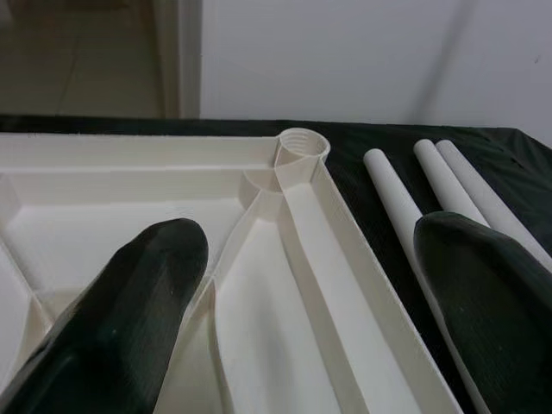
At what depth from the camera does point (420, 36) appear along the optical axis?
460 mm

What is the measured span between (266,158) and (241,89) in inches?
7.11

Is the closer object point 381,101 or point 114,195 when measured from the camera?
point 114,195

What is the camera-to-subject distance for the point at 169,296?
0.08 meters

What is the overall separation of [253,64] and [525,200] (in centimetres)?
33.8

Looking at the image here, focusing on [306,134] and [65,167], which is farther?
[306,134]

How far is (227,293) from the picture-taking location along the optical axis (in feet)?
0.68

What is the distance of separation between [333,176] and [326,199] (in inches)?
1.93

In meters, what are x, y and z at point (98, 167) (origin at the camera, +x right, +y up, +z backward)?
(-0.118, 0.025, -0.225)

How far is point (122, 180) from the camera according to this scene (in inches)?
8.85

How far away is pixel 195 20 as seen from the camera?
36.5cm

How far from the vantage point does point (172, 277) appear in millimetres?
78

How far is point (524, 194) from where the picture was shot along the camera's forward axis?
1.265 feet

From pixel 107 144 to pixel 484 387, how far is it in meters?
0.24

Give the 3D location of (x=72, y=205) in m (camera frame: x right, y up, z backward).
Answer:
(-0.136, 0.001, -0.225)

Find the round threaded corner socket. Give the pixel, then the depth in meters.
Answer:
(302, 149), 0.283 meters

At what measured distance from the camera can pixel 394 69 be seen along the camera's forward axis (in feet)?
1.57

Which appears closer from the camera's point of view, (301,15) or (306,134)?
(306,134)
